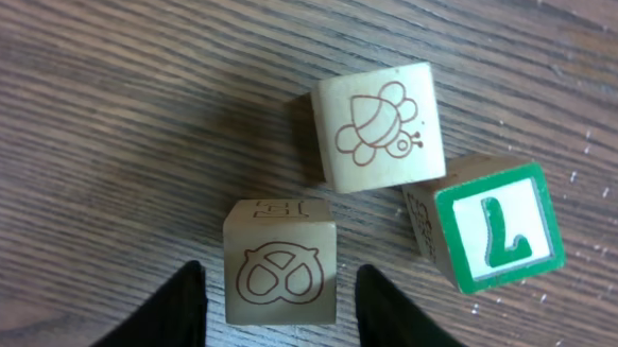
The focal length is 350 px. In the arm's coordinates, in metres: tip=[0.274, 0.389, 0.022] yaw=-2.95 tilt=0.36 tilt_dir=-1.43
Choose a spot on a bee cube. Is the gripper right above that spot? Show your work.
Bee cube: pixel (378, 127)
Spot straight below the gripper: (288, 280)
Error right in the picture ~ 0.023 m
Error up in the picture ~ 0.042 m
Picture right, in the arm's axes = (cos(yaw), sin(yaw)) = (cos(-2.95), sin(-2.95)) = (-0.982, -0.190)
Picture up, in the arm's axes = (-sin(yaw), cos(yaw)) = (0.190, -0.982)
Move = error right * picture right + error up * picture up = 0.023 * (-0.982, -0.190) + 0.042 * (0.190, -0.982) = (-0.015, -0.046) m
Goal = tip + move = (0.274, 0.389) + (-0.015, -0.046) = (0.259, 0.343) m
Length of the move = sqrt((-0.015)**2 + (-0.046)**2) = 0.048 m
Lined up (within 0.02 m)? 0.048 >= 0.02, so no
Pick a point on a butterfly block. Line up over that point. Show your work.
Butterfly block: pixel (278, 230)
Spot straight below the gripper: (288, 280)
Error right in the picture ~ -0.002 m
Error up in the picture ~ 0.017 m
Picture right, in the arm's axes = (cos(yaw), sin(yaw)) = (cos(-2.95), sin(-2.95)) = (-0.982, -0.190)
Picture up, in the arm's axes = (-sin(yaw), cos(yaw)) = (0.190, -0.982)
Move = error right * picture right + error up * picture up = -0.002 * (-0.982, -0.190) + 0.017 * (0.190, -0.982) = (0.005, -0.016) m
Goal = tip + move = (0.274, 0.389) + (0.005, -0.016) = (0.279, 0.373) m
Length of the move = sqrt(0.005**2 + (-0.016)**2) = 0.017 m
Lined up already (within 0.02 m)? 0.017 < 0.02, so yes
